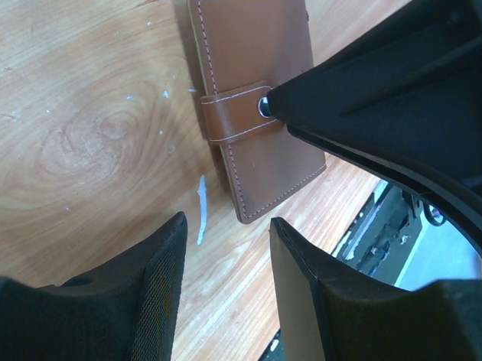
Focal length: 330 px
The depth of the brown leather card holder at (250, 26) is six inches.
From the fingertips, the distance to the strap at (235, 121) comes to two inches.
